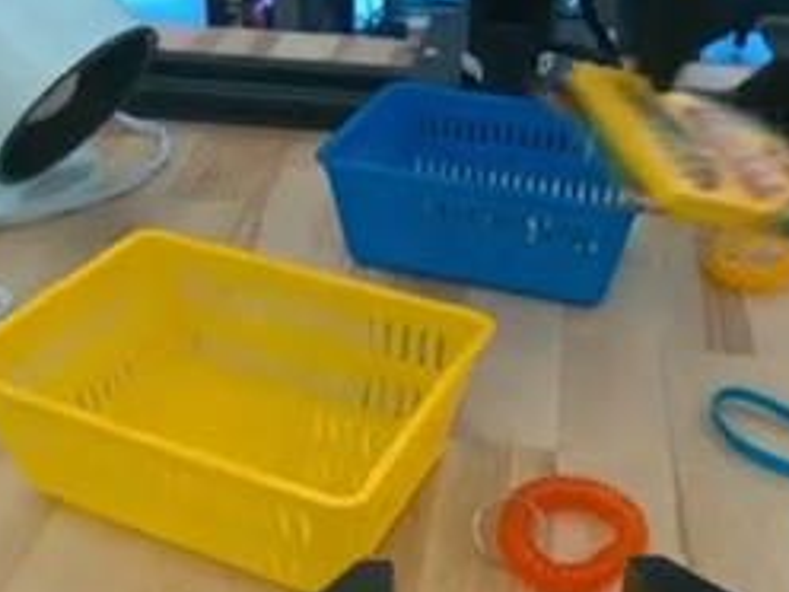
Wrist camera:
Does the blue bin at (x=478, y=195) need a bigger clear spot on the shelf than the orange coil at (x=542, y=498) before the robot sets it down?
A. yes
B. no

A. yes

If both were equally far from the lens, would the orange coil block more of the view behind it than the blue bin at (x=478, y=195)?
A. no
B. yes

A. no

